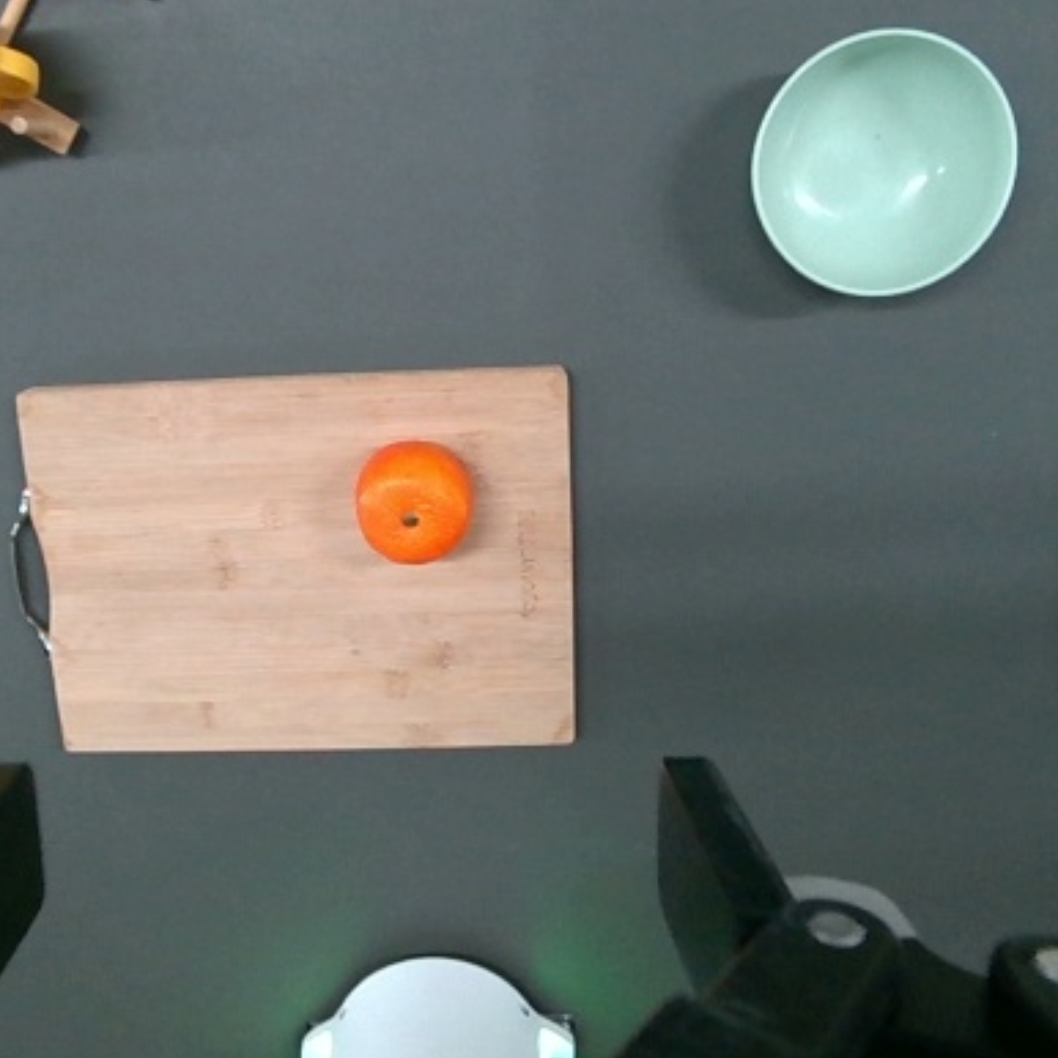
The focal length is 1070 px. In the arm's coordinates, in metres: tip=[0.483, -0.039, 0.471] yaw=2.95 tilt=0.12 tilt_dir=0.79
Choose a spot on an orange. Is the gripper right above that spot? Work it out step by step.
Orange: pixel (415, 486)
Spot straight below the gripper: (455, 382)
Gap right in the picture ≈ -0.021 m
Gap up in the picture ≈ -0.049 m
Picture right, in the arm's axes = (cos(yaw), sin(yaw)) = (cos(2.95), sin(2.95)) = (-0.982, 0.190)
Picture up, in the arm's axes = (-sin(yaw), cos(yaw)) = (-0.190, -0.982)
Move = gap right × picture right + gap up × picture up = -0.021 × (-0.982, 0.190) + (-0.049) × (-0.190, -0.982) = (0.030, 0.044) m
Target = tip + move = (0.483, -0.039) + (0.030, 0.044) = (0.513, 0.005) m
Length of the move = √(0.030² + 0.044²) = 0.053 m
Lined up (within 0.02 m)? 0.053 ≥ 0.02, so no
